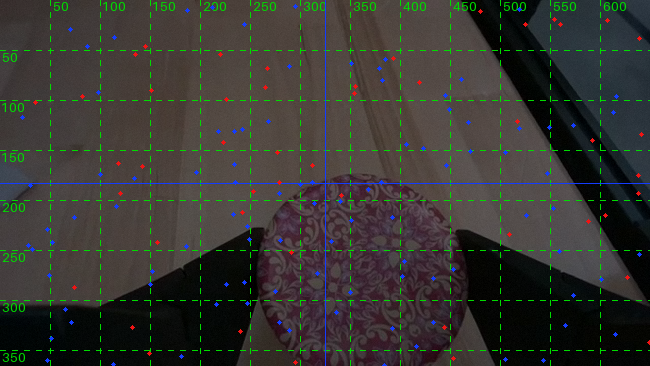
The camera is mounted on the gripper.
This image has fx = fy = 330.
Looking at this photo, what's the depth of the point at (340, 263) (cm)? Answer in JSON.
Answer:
{"result_cm": 9.0}
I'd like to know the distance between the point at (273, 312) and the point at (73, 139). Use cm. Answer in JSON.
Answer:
{"result_cm": 17.4}
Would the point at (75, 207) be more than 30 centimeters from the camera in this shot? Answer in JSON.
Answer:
{"result": false}
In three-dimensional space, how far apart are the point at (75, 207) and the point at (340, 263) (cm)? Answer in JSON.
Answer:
{"result_cm": 15.3}
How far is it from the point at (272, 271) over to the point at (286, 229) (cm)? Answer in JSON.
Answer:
{"result_cm": 1.2}
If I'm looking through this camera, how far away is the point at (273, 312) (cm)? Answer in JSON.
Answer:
{"result_cm": 8.5}
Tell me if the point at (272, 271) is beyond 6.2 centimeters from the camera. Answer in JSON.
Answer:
{"result": true}
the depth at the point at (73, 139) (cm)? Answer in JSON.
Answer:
{"result_cm": 18.5}
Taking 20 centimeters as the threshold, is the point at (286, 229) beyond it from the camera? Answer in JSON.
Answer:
{"result": false}
